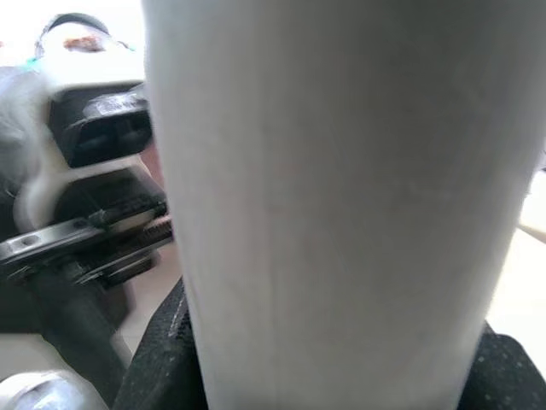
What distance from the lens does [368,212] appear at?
4.8 centimetres

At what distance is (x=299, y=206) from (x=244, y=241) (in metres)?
0.01

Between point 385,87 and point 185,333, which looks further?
point 185,333

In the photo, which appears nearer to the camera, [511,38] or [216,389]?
[511,38]

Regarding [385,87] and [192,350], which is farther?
[192,350]

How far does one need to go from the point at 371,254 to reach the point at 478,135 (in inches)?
0.85

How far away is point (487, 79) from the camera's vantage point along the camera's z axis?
43 mm

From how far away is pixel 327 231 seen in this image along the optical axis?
0.05 m

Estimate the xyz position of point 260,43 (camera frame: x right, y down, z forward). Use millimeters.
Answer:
(-1, -19, 42)

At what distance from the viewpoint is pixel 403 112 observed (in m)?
0.04

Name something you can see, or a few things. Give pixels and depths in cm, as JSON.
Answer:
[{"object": "white shaft", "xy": [341, 205], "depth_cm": 4.8}]

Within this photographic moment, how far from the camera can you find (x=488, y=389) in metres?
0.06

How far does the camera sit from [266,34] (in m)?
0.04

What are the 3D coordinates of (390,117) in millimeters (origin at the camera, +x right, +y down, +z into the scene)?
(15, -11, 43)

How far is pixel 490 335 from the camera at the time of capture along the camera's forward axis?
0.07 meters

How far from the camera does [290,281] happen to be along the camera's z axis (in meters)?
0.05

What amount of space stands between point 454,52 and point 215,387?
65 mm
